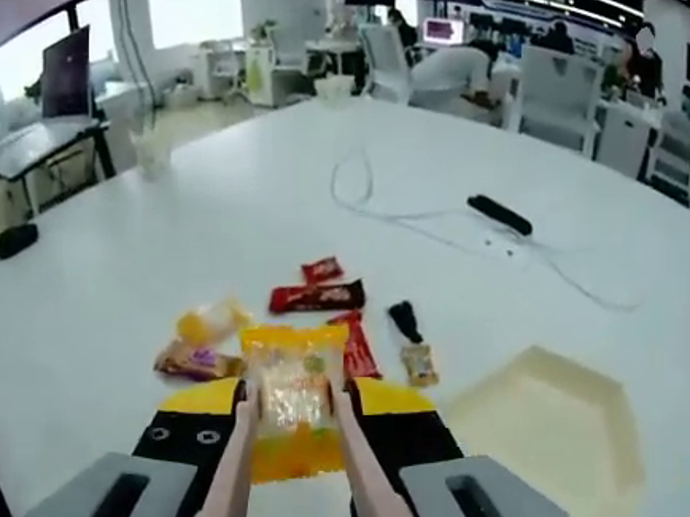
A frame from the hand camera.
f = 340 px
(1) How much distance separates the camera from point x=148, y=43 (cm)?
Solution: 338.5 cm
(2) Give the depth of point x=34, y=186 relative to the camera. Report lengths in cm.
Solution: 122.6 cm
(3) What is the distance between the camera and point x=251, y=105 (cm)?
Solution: 375.4 cm
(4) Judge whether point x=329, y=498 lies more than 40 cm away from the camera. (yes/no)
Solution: no
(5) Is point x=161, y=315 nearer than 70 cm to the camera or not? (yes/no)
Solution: yes
